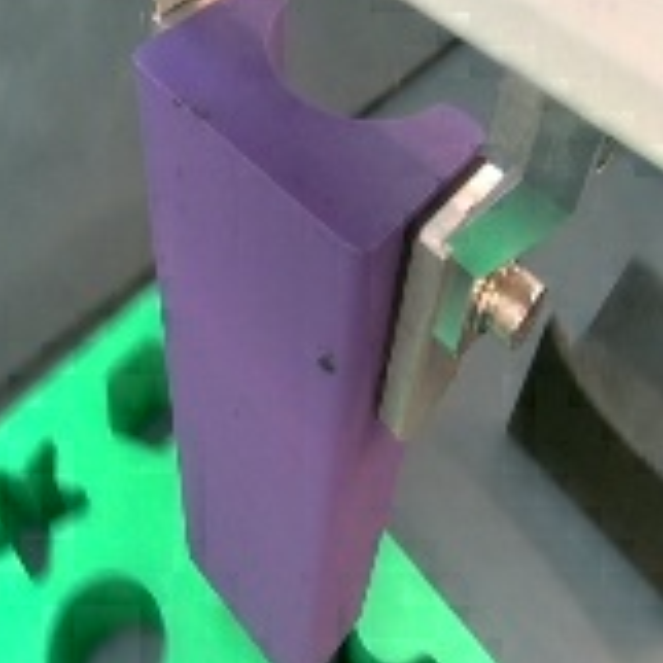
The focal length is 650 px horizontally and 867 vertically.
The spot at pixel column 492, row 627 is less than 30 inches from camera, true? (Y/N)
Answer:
Y
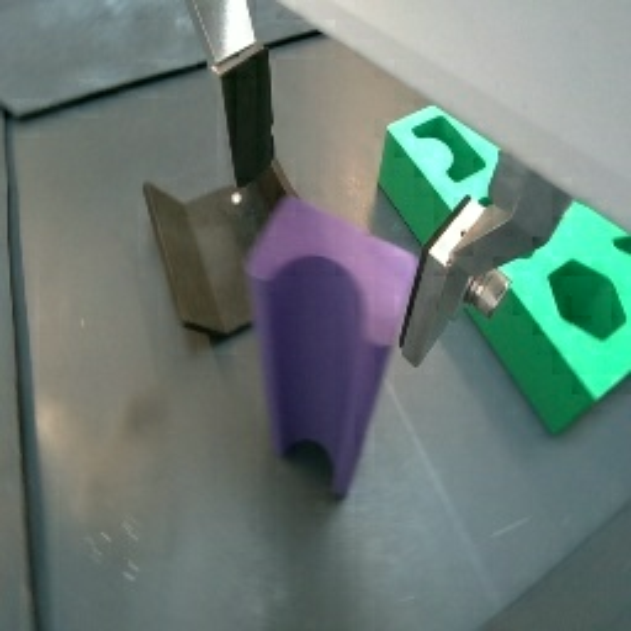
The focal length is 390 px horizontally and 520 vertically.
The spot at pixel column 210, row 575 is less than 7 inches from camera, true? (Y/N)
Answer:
N
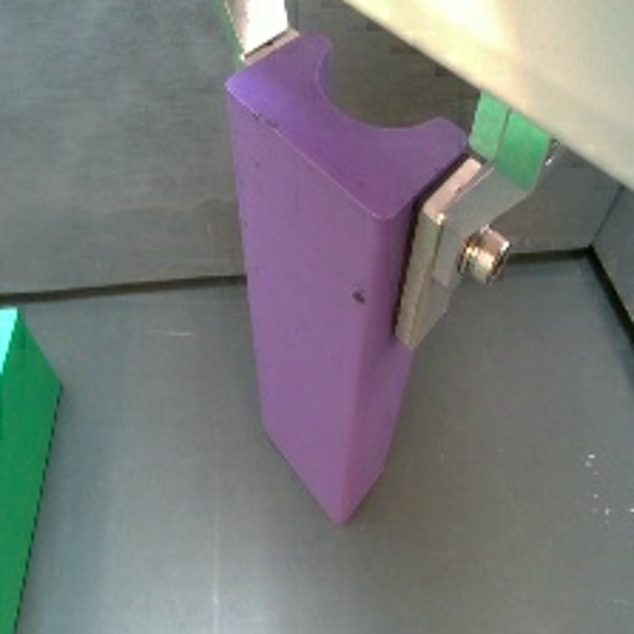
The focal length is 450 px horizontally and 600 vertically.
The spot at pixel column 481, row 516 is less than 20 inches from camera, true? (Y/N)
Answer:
Y
